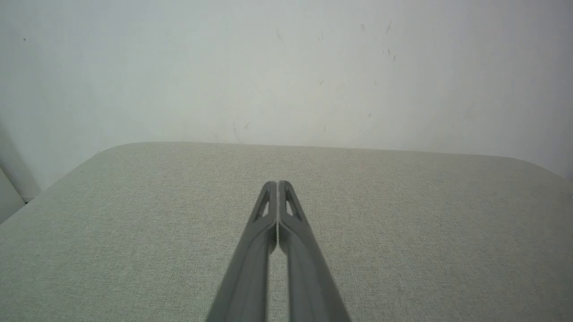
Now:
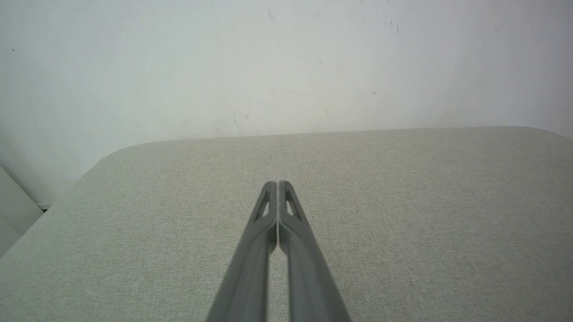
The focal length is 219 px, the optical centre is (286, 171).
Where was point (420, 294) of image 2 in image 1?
[408, 299]
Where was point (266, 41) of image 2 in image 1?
[272, 57]
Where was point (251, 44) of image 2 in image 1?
[258, 58]
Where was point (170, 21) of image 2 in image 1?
[183, 29]
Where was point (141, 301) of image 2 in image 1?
[127, 289]
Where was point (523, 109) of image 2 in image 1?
[508, 142]
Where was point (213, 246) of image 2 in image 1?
[206, 241]
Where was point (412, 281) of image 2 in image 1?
[400, 287]
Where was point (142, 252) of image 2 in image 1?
[132, 242]
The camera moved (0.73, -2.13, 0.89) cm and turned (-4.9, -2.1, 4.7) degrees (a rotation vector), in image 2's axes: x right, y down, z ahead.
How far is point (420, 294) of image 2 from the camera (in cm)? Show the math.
In image 1: (408, 299)
Lens distortion: small
Without the rotation = (408, 299) rotated by (4.9, 2.1, -4.7) degrees = (422, 267)
Shift in y = 267 − 294 = -27 px
Pixels from centre = 267 − 171 = 96 px
Depth = (focal length × move down − pixels from centre × move ahead) ÷ shift = (219 × (-2.13) − 96 × 0.89) ÷ (-27) = (-466.47 − 85.44) ÷ (-27) = -551.91 ÷ (-27) = 20.4 cm
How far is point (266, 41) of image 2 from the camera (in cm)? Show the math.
In image 1: (272, 57)
Lens distortion: small
Without the rotation = (272, 57) rotated by (4.9, 2.1, -4.7) degrees = (269, 34)
Shift in y = 34 − 41 = -7 px, too small to triangulate
Depth by eye ≈ 52.7 cm
